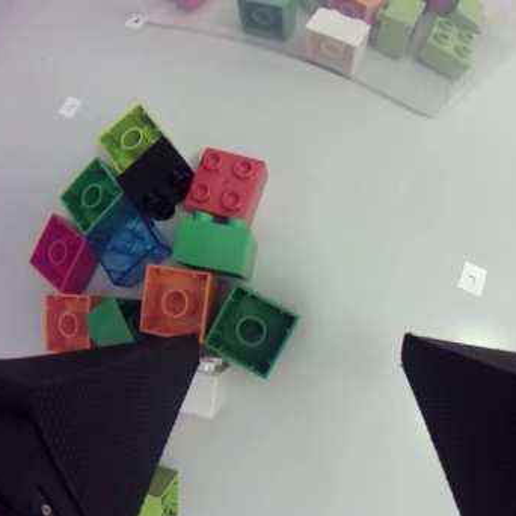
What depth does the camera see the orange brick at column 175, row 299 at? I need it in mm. 150 millimetres
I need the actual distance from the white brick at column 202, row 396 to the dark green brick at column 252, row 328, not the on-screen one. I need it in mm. 38 millimetres
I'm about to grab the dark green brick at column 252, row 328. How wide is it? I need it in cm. 3.2 centimetres
